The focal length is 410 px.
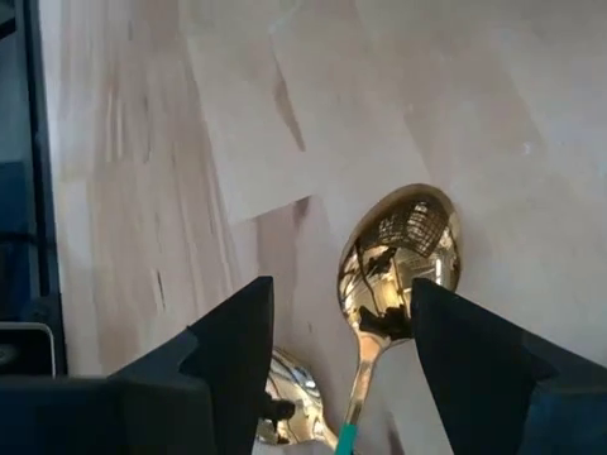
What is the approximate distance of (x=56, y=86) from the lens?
245 mm

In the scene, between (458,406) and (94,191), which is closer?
(458,406)

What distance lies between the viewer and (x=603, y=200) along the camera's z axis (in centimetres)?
14.2

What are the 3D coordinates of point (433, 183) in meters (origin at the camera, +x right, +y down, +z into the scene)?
(0.051, -0.017, 0.161)

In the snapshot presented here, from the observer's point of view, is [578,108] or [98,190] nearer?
[578,108]

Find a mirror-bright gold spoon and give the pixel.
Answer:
(397, 258)

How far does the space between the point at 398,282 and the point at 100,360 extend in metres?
0.140

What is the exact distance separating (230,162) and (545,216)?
133 mm

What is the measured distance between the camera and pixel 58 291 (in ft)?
0.673

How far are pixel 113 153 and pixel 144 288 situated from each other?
78mm

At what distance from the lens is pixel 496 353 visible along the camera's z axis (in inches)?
2.65

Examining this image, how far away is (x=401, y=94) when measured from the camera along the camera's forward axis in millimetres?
175

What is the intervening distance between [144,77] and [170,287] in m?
0.119

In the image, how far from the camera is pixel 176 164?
20.3 centimetres

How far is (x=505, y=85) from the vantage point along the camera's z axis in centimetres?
16.3

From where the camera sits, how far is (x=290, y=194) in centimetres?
17.9

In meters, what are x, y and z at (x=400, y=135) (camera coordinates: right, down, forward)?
(0.040, -0.038, 0.171)

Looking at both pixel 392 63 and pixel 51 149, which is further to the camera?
pixel 51 149
